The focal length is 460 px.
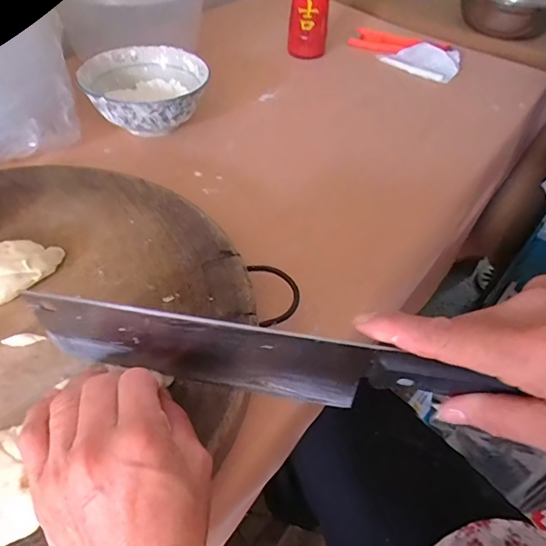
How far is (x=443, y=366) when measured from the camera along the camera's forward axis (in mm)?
204

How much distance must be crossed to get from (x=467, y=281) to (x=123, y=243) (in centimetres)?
125.3

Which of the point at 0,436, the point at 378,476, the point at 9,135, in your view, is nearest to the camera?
the point at 0,436

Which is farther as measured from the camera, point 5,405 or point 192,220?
point 192,220

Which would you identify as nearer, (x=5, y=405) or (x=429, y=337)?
(x=429, y=337)

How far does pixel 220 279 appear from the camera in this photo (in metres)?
0.35

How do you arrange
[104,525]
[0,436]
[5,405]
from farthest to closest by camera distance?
1. [5,405]
2. [0,436]
3. [104,525]

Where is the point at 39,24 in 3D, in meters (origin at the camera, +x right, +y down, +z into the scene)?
(-0.256, -0.272, 0.501)

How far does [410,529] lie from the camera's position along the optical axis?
41.0 centimetres

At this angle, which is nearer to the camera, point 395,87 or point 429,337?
point 429,337

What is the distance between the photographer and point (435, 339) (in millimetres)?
199

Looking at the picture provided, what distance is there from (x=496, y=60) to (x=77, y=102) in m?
0.66

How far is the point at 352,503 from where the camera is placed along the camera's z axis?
432 mm

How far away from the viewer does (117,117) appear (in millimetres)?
512

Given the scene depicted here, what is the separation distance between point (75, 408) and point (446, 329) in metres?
0.18

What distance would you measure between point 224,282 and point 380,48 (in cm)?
64.1

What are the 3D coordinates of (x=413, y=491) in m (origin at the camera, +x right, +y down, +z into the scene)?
(0.129, 0.200, 0.419)

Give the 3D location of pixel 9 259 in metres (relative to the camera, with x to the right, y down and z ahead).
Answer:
(-0.189, -0.010, 0.329)

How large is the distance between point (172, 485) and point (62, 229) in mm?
256

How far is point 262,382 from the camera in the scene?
269 mm

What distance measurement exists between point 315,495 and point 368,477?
0.06 metres

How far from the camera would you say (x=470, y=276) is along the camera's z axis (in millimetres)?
1387

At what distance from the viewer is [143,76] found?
1.947 ft
